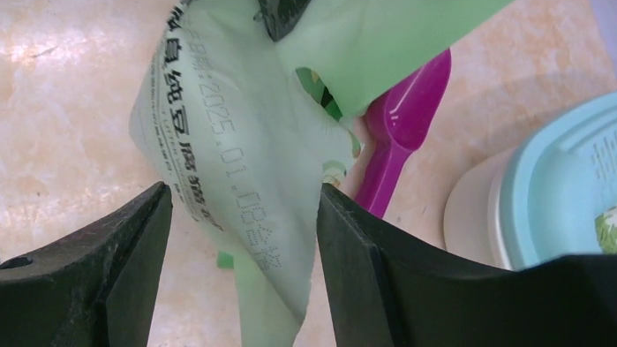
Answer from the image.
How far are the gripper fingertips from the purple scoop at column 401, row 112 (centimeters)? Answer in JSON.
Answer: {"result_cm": 25.2}
